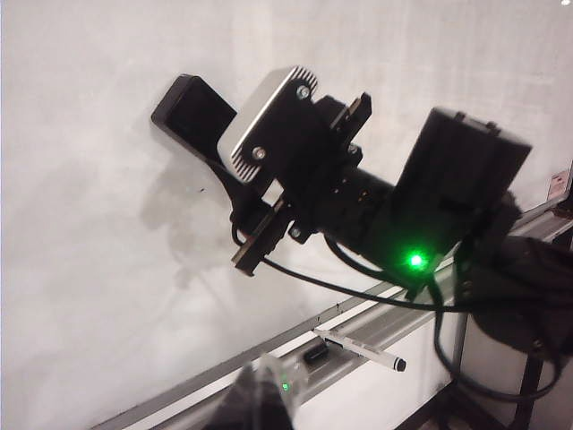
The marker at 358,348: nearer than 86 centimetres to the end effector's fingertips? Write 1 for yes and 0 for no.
1

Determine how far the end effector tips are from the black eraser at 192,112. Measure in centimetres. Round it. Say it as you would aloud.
Twenty-eight centimetres.

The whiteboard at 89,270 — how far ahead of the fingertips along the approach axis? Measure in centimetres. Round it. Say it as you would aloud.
Twenty-one centimetres.

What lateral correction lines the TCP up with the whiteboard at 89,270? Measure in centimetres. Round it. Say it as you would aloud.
Left: seventeen centimetres.

